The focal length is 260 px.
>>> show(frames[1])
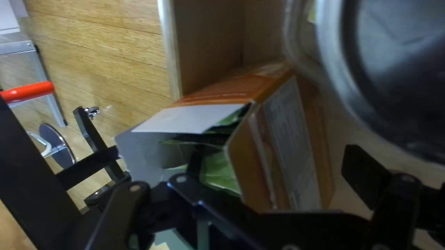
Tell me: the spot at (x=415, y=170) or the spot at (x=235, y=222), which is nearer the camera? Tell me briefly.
Closer: the spot at (x=235, y=222)
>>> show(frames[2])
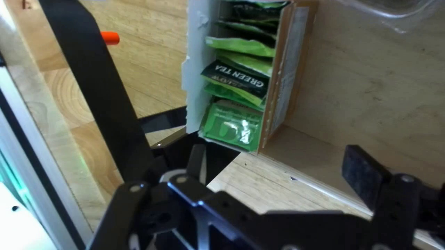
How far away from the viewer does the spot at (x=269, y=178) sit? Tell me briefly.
Close to 108.2 cm.
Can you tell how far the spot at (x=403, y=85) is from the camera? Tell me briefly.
Depth: 25.2 cm.
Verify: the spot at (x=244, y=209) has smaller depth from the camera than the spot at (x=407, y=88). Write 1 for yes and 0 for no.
1
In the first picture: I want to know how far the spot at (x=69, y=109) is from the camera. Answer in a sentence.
That's 169.9 cm.
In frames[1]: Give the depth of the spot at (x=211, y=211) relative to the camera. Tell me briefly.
8.7 cm, roughly.
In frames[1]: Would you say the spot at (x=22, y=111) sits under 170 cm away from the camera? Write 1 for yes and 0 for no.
0
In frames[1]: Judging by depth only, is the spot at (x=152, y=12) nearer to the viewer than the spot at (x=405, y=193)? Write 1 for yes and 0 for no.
0
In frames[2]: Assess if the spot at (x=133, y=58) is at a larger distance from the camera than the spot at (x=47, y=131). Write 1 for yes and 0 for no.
1
